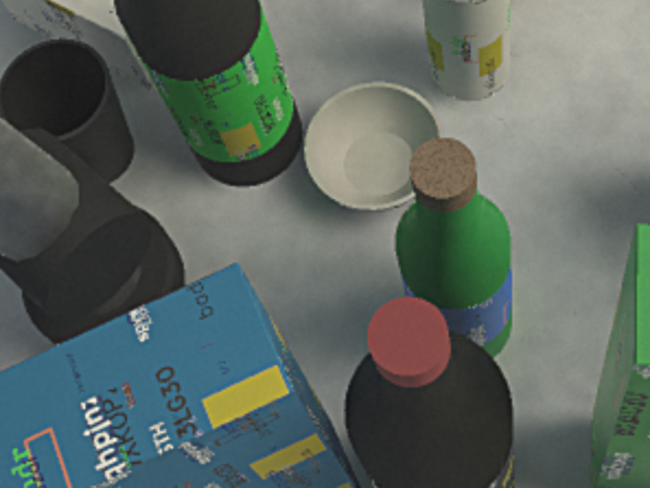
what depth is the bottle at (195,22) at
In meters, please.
0.646
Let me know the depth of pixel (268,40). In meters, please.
0.716
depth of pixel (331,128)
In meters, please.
0.815
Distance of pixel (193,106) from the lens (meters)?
0.720
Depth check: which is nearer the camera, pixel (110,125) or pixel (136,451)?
pixel (136,451)
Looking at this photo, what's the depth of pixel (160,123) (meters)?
0.855
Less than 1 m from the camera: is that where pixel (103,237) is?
Yes
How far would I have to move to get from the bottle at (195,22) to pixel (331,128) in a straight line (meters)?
0.188
